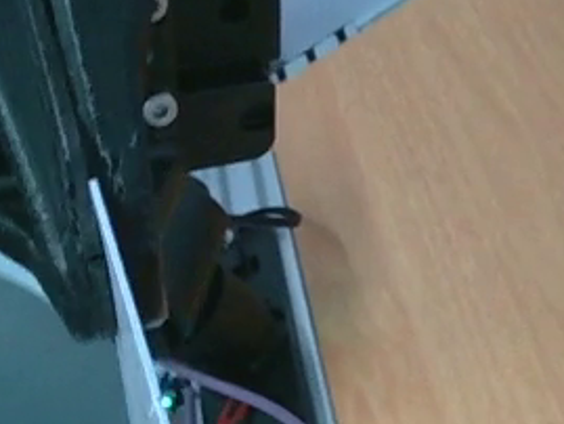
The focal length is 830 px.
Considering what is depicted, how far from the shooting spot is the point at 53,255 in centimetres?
10.1

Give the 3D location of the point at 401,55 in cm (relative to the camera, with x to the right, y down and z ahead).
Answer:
(8.6, -11.2, 60.0)

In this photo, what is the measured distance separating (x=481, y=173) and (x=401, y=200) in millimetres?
53

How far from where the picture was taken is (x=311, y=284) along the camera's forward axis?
20.70 inches

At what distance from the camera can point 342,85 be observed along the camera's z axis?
2.034 ft

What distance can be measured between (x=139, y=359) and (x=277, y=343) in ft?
1.31

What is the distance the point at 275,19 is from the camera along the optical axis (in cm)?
18.2

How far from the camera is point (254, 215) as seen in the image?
0.57 meters

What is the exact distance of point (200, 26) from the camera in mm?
177

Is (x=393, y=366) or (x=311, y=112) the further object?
(x=311, y=112)

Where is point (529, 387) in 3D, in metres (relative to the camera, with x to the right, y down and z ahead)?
(0.122, 0.086, 0.405)

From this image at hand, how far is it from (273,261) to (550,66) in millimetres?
212

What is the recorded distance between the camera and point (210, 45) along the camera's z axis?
18.0 cm

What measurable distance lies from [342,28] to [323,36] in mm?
44

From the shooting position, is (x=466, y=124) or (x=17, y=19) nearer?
(x=17, y=19)

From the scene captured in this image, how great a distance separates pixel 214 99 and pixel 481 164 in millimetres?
349

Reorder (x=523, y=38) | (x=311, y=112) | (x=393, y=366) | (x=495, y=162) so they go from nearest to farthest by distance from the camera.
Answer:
(x=393, y=366) < (x=495, y=162) < (x=523, y=38) < (x=311, y=112)

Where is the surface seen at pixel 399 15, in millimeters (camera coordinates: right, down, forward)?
(88, -147, 627)

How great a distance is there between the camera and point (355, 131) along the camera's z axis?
1.914ft

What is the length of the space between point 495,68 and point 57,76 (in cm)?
46.4

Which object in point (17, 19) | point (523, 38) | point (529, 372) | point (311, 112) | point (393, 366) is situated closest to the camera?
point (17, 19)

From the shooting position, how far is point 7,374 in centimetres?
64.7
